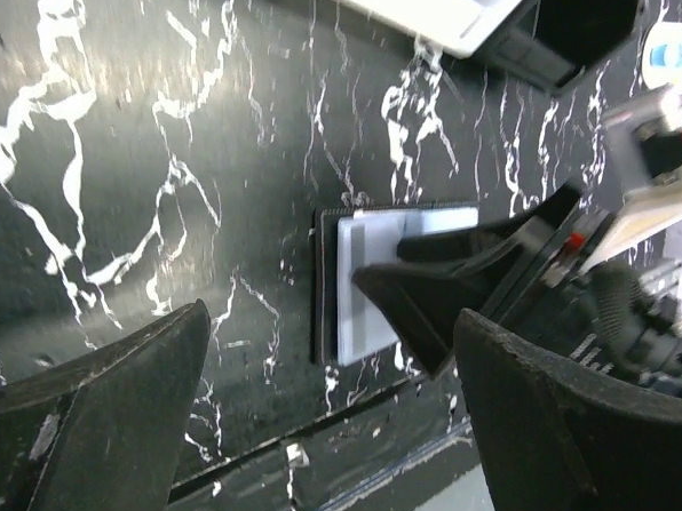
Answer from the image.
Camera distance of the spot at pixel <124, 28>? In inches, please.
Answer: It's about 7.6 inches away.
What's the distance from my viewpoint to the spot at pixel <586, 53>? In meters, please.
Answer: The camera is 0.343 meters from the spot at pixel <586, 53>.
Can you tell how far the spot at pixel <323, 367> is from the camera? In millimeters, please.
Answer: Depth: 299 millimeters.
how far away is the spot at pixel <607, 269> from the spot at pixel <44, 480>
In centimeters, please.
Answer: Roughly 22.0 centimeters.
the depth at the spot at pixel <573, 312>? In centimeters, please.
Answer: Depth: 20.4 centimeters.
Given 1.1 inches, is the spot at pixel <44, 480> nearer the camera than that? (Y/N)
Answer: N
